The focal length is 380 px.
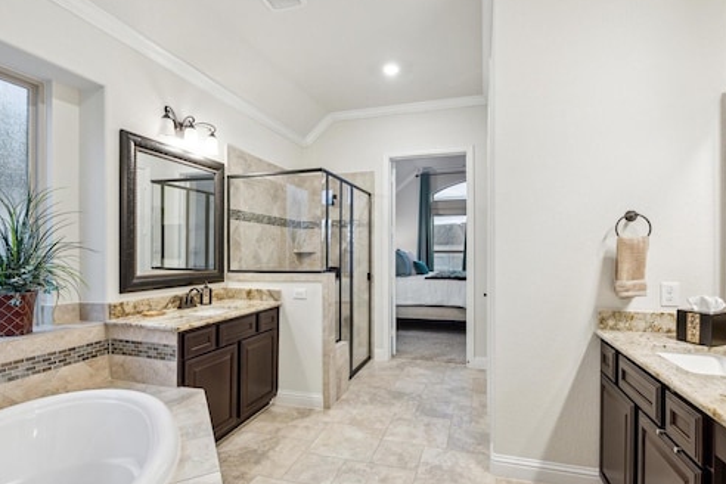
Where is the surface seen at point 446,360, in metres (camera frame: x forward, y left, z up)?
(4.14, -0.92, -1.31)

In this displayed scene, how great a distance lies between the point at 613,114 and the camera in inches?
75.2

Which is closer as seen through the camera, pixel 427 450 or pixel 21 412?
pixel 21 412

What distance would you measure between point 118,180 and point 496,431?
262cm

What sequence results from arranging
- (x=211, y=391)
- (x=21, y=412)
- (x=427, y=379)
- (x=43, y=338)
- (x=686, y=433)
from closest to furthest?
1. (x=686, y=433)
2. (x=21, y=412)
3. (x=43, y=338)
4. (x=211, y=391)
5. (x=427, y=379)

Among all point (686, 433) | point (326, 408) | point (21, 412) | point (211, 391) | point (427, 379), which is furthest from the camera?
point (427, 379)

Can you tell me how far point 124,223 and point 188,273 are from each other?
0.66 metres

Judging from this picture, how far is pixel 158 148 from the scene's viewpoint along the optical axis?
2565mm

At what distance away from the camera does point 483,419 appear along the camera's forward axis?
2698 mm

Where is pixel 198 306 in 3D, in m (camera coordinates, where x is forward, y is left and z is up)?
(2.77, 1.20, -0.47)

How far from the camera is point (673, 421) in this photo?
46.8 inches

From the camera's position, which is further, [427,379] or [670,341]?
[427,379]

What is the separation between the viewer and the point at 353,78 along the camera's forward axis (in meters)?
3.59

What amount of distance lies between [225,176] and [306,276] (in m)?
1.15

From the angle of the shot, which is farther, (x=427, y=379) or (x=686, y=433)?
(x=427, y=379)

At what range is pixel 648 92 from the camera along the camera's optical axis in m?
1.87

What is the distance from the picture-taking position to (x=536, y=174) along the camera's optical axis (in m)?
2.00

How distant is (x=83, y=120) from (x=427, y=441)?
287cm

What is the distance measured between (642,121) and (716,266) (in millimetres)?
776

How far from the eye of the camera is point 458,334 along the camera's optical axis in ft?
17.6

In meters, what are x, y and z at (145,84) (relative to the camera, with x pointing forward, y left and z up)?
(2.50, 1.43, 1.03)

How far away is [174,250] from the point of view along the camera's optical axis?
2.75 metres

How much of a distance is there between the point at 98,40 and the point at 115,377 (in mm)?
1933
